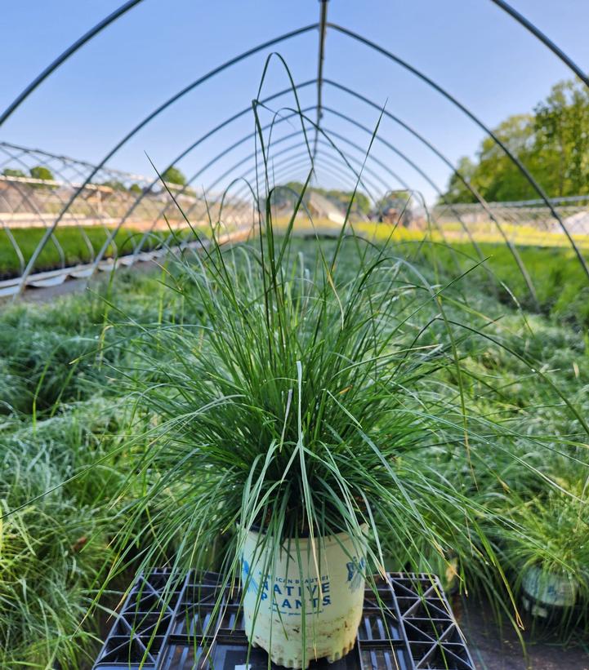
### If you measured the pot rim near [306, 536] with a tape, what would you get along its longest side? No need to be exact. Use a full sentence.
Along its longest axis, the pot rim near [306, 536] measures 0.16 m.

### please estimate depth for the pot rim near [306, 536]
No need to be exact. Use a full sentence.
Along the camera's viewing axis, the pot rim near [306, 536] is 0.92 m out.

